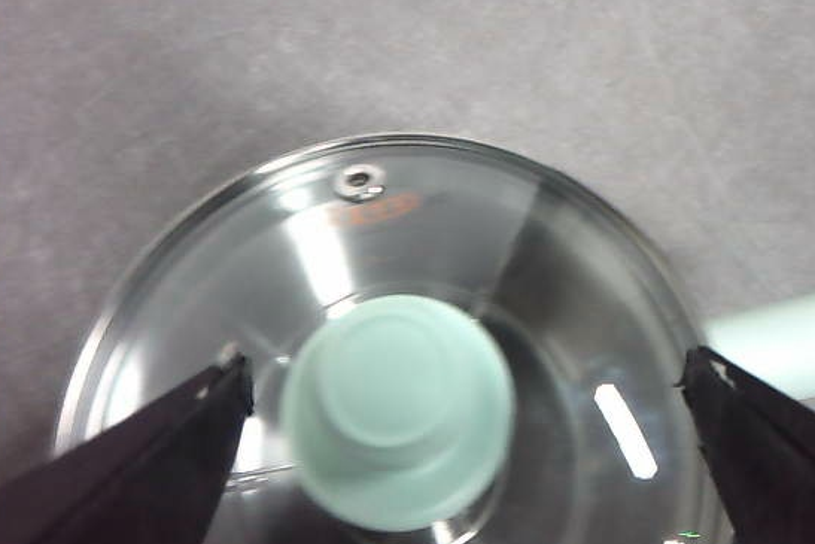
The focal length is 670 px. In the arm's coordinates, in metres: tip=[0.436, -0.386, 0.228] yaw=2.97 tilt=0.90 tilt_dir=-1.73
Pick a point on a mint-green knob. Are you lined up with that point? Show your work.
Mint-green knob: at (397, 403)
Going straight down, the gripper lands at: (477, 395)
Offset right in the picture ≈ -0.015 m
Offset up in the picture ≈ -0.005 m
Picture right, in the arm's axes = (cos(yaw), sin(yaw)) = (cos(2.97), sin(2.97)) = (-0.985, 0.171)
Picture up, in the arm's axes = (-sin(yaw), cos(yaw)) = (-0.171, -0.985)
Move = offset right × picture right + offset up × picture up = -0.015 × (-0.985, 0.171) + (-0.005) × (-0.171, -0.985) = (0.016, 0.002) m
Target = tip + move = (0.436, -0.386) + (0.016, 0.002) = (0.452, -0.384) m
Distance to move = √(0.016² + 0.002²) = 0.016 m
Lined up (within 0.02 m)? 0.016 < 0.02, so yes
